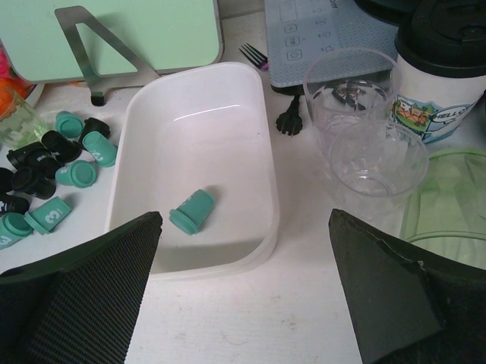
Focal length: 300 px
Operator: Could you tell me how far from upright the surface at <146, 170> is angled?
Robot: 6°
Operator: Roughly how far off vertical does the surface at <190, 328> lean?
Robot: 90°
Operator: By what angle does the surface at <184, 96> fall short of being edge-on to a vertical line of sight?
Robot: 8°
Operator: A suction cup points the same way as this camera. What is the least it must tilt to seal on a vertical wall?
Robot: 58°
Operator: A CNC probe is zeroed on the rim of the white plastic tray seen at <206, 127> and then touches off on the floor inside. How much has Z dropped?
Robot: 2.5 inches
